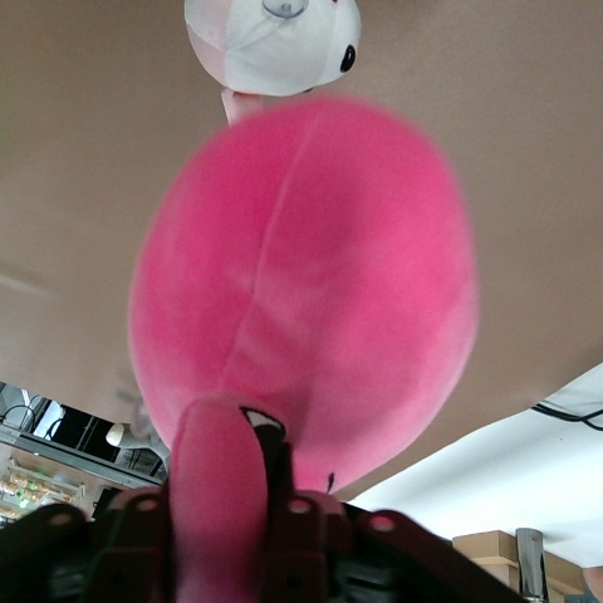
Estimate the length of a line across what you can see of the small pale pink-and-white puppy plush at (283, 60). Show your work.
Physical size ~ 10.2 cm
Edge pixels: (199, 60), (354, 60)
Size in the image = 354 - 199 = 155 px
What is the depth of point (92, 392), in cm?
120.8
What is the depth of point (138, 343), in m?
0.176
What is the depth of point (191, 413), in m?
0.129
